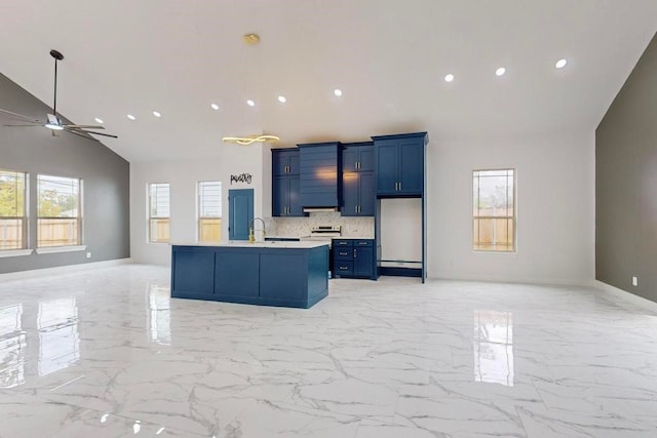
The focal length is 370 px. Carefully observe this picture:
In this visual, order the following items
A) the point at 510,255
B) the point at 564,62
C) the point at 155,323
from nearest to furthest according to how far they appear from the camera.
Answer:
the point at 155,323, the point at 564,62, the point at 510,255

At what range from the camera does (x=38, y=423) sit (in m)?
2.18

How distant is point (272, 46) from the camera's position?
545 cm

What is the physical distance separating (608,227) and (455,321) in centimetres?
365

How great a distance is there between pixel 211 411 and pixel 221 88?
18.7ft

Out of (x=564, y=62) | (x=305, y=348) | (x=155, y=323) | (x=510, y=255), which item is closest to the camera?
(x=305, y=348)

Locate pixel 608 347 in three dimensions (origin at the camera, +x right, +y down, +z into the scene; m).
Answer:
(2.63, 1.21, 3.48)

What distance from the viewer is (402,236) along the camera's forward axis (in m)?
7.66

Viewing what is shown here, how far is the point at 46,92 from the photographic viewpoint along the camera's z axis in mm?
7457

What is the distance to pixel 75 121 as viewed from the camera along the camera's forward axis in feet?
27.2

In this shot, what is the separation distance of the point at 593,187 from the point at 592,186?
24 mm

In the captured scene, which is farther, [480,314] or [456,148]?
[456,148]

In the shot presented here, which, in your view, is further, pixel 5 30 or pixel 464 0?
pixel 5 30

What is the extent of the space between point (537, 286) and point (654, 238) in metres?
2.11

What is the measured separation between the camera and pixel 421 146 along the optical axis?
683 centimetres

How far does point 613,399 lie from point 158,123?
852cm

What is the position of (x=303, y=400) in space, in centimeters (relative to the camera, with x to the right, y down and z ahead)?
(-17, 121, 245)

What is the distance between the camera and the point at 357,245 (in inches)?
289

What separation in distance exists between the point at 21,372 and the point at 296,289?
2.87 m

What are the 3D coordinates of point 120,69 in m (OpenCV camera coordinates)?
(-3.60, -2.60, 6.41)

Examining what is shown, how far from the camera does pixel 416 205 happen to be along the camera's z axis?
7.56 m

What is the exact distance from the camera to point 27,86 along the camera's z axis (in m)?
7.35

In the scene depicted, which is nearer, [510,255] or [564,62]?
[564,62]
